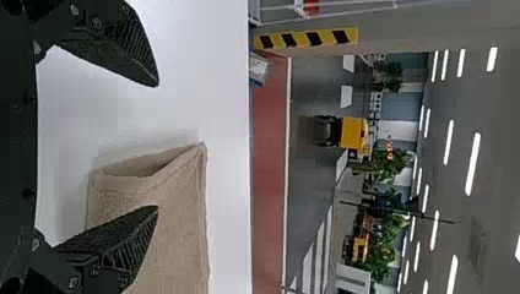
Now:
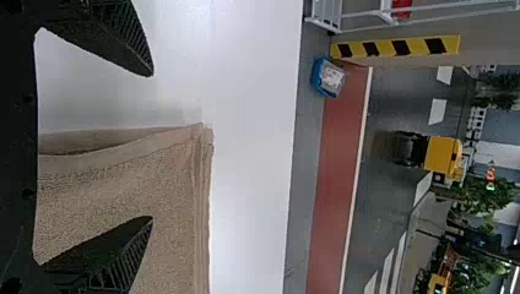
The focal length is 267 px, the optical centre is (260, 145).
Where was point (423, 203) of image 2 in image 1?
[343, 178]
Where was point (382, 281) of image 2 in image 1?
[317, 252]
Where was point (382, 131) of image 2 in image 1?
[304, 117]
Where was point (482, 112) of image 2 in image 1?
[379, 95]
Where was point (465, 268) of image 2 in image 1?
[379, 228]
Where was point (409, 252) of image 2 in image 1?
[336, 224]
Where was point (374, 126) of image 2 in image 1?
[297, 113]
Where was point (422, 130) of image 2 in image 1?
[336, 113]
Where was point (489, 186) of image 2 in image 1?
[389, 156]
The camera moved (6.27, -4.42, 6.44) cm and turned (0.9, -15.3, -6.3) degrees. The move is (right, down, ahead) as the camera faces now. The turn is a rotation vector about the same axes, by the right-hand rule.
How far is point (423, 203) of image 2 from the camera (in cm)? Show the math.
Match in image 1: (343, 178)
Lens distortion: small
With the camera's turn undone = (343, 178) rotated by (-0.9, 15.3, 6.3) degrees = (425, 201)
Shift in x = 425 - 423 = 2 px, too small to triangulate
Depth by eye ≈ 655.6 cm
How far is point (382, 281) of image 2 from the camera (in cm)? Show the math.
Match in image 1: (317, 252)
Lens distortion: small
With the camera's turn undone = (317, 252) rotated by (-0.9, 15.3, 6.3) degrees = (384, 278)
Shift in y = 278 - 281 = -3 px, too small to triangulate
Depth by eye ≈ 465.6 cm
